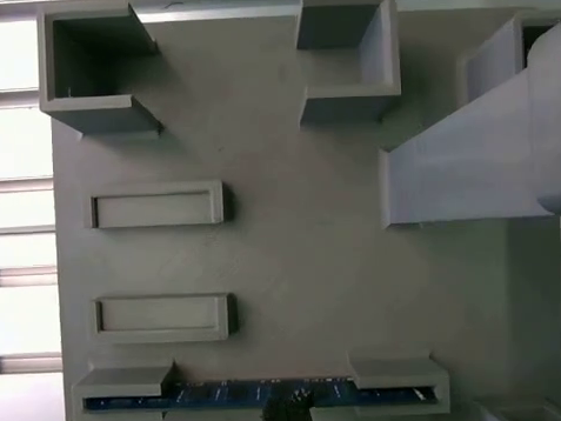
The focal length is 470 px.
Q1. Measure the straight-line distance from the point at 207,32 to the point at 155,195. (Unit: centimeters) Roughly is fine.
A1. 7 centimeters.

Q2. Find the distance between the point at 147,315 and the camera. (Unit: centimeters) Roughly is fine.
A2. 19 centimeters.

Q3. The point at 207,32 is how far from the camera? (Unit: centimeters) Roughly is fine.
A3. 20 centimeters.

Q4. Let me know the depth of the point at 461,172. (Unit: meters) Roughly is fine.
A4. 0.12 meters.

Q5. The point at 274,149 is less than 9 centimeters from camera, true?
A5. No.

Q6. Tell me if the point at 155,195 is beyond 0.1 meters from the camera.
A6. Yes.

